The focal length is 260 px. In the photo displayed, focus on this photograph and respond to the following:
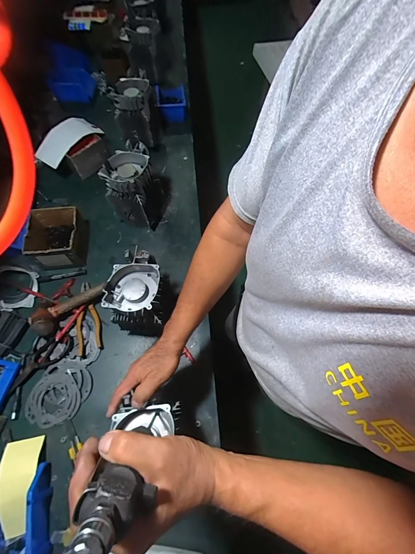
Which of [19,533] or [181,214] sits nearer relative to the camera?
[19,533]

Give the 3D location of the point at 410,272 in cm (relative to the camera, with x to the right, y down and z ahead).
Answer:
(11.9, -0.3, 15.2)

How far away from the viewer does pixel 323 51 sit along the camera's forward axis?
0.182m

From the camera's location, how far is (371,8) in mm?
159

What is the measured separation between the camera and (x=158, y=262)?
816mm

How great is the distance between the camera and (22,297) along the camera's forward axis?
0.750 m

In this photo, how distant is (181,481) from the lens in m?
0.227

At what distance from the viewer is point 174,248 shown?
0.838 meters

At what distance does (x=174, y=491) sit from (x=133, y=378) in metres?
0.250

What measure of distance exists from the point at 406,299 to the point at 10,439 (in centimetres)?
81.7

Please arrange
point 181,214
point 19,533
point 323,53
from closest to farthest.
1. point 323,53
2. point 19,533
3. point 181,214

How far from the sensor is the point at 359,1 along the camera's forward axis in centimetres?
16.2

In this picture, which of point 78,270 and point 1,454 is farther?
point 78,270

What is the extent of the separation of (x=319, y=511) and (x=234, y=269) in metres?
0.309

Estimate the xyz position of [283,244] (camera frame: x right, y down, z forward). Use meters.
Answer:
(0.069, -0.030, 0.234)

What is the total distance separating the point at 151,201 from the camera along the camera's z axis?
0.801 meters

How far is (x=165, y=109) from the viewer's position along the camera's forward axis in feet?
3.542

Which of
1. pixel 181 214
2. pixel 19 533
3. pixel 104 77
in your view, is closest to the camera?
pixel 19 533

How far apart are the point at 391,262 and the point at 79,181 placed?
3.524 feet

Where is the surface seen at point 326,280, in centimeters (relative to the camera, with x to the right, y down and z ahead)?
(9.2, 0.3, 19.9)

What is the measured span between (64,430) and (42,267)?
0.469 metres

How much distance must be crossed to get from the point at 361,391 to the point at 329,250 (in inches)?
4.32

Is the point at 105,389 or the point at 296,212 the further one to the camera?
the point at 105,389
